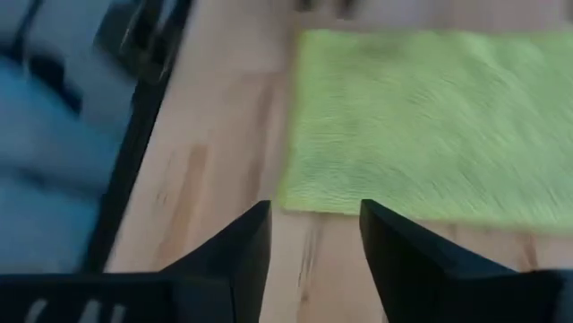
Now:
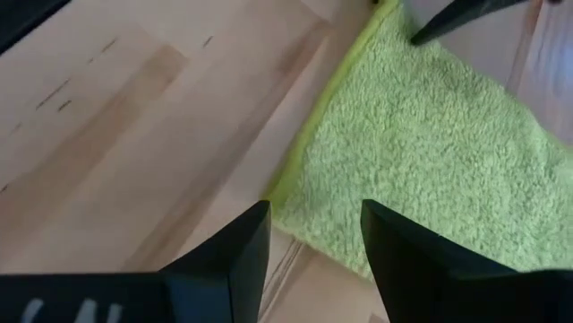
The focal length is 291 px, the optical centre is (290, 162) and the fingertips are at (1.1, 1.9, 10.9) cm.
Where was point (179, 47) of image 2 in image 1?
[199, 141]
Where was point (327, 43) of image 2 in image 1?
[278, 86]
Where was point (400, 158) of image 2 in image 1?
[360, 127]
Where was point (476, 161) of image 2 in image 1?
[425, 96]
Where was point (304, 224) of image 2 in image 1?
[314, 199]
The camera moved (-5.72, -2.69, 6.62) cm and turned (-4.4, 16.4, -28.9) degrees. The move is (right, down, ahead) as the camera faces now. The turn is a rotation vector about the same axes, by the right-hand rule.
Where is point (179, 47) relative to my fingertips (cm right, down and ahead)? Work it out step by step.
Same point in image 1: (199, 141)
Lens distortion: small
Without the rotation = (199, 141) rotated by (4.4, -16.4, 28.9) degrees = (130, 44)
Disparity in x = 130 - 179 = -49 px
Pixels from centre = 130 - 290 = -160 px
Depth = (focal length * move right - pixels from centre * move ahead) / disparity = (291 * (-5.72) - (-160) * 6.62) / (-49) = (-1664.52 - (-1059.2)) / (-49) = -605.32 / (-49) = 12.4 cm
Right of the camera = (x - centre x) * depth / focal length = (179 - 290) * 12.4 / 291 = -4.7 cm
Down from the camera = (y - centre y) * depth / focal length = (47 - 162) * 12.4 / 291 = -4.9 cm
From the fingertips = (right, down, depth) - fingertips = (-4.7, -4.9, 12.4) - (1.1, 1.9, 10.9) = (-5.8, -6.8, 1.5) cm
Between the fingers? no
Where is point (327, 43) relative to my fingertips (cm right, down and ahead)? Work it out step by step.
Same point in image 1: (278, 86)
Lens distortion: small
Without the rotation = (278, 86) rotated by (4.4, -16.4, 28.9) degrees = (241, 42)
Disparity in x = 241 - 327 = -86 px
Pixels from centre = 241 - 290 = -49 px
Depth = (focal length * move right - pixels from centre * move ahead) / disparity = (291 * (-5.72) - (-49) * 6.62) / (-86) = (-1664.52 - (-324.38)) / (-86) = -1340.14 / (-86) = 15.6 cm
Right of the camera = (x - centre x) * depth / focal length = (327 - 290) * 15.6 / 291 = 2.0 cm
Down from the camera = (y - centre y) * depth / focal length = (43 - 162) * 15.6 / 291 = -6.4 cm
From the fingertips = (right, down, depth) - fingertips = (2.0, -6.4, 15.6) - (1.1, 1.9, 10.9) = (0.9, -8.3, 4.7) cm
Between the fingers? no
